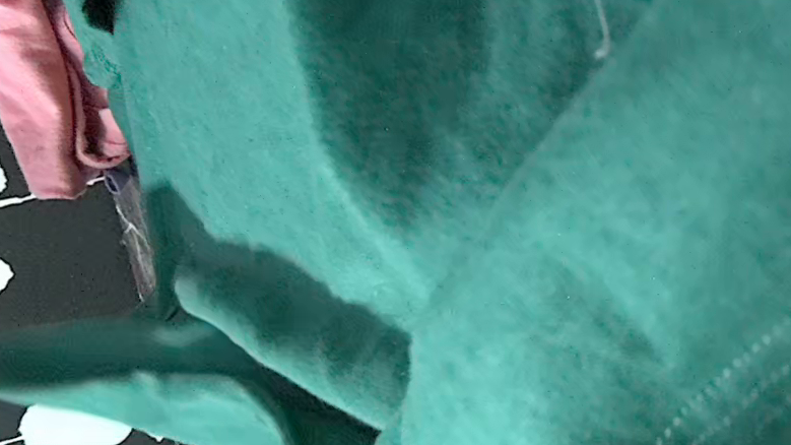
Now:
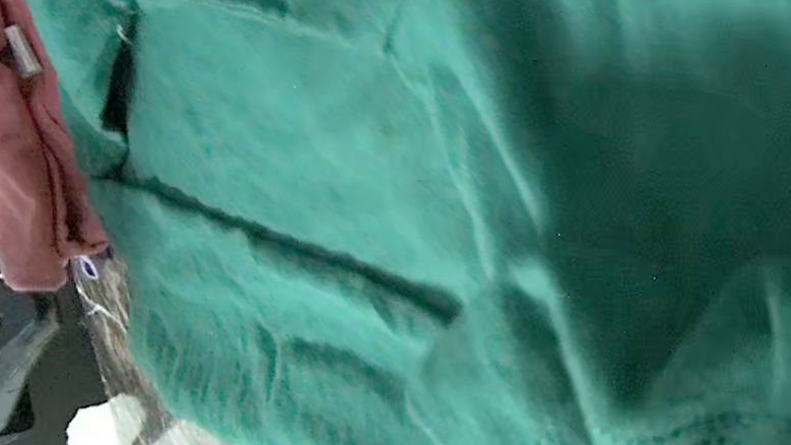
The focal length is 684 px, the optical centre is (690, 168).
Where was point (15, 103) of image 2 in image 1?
[39, 17]
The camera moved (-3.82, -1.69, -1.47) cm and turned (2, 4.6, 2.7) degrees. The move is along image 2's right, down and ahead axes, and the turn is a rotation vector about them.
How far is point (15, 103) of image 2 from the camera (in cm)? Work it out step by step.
In image 1: (39, 17)
Lens distortion: small, but non-square pixels can throw off triangulation
Depth ≈ 40.4 cm
